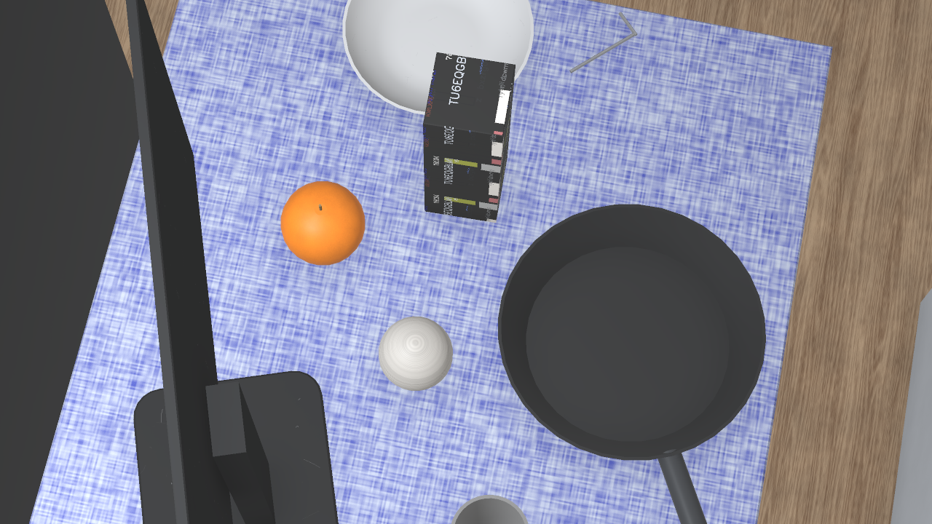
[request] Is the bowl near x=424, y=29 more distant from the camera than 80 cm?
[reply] Yes
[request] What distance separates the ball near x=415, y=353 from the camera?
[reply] Roughly 167 cm
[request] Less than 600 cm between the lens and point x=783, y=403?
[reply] Yes
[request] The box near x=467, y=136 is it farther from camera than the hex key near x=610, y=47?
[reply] No
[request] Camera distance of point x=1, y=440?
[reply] Roughly 205 cm
